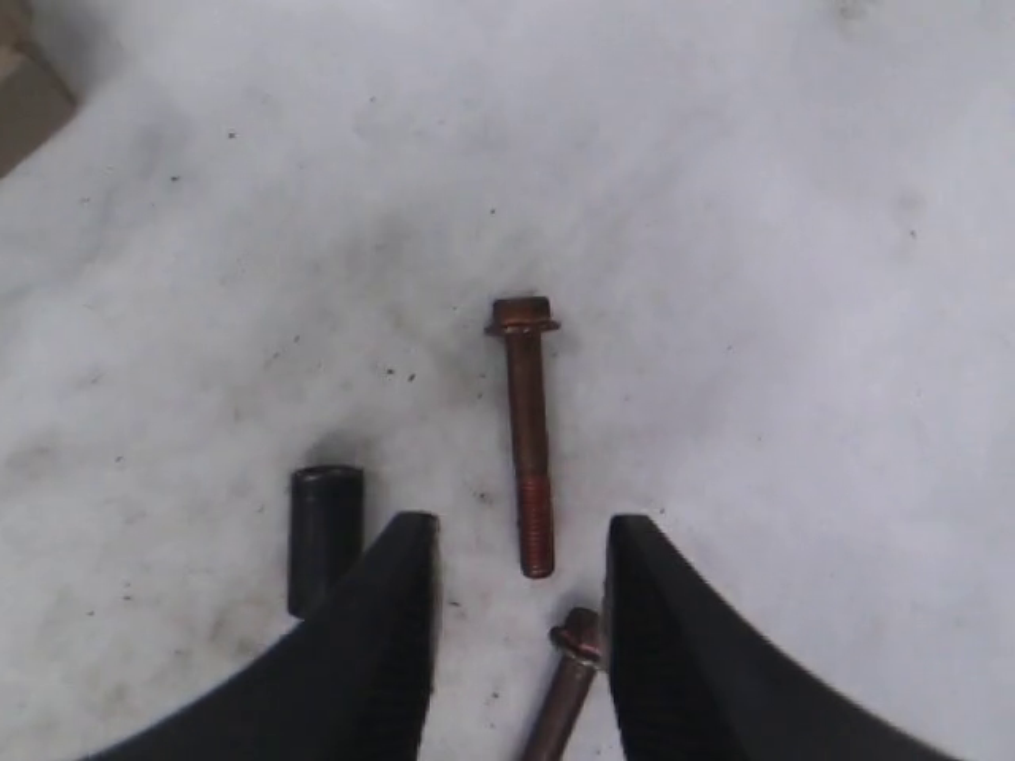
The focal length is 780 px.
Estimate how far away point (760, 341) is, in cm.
22.4
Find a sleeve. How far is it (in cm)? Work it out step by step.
Location: (325, 538)
Edges: (289, 541), (362, 541)
Span in pixels = 362 - 289 = 73 px
Real span: about 1.7 cm
Distance = focal length * real span / span in pixels = 780 * 1.7 / 73 = 18.2 cm
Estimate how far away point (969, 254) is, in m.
0.240
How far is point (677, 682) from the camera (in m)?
0.076
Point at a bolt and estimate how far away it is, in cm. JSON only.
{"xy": [527, 436], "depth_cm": 19.9}
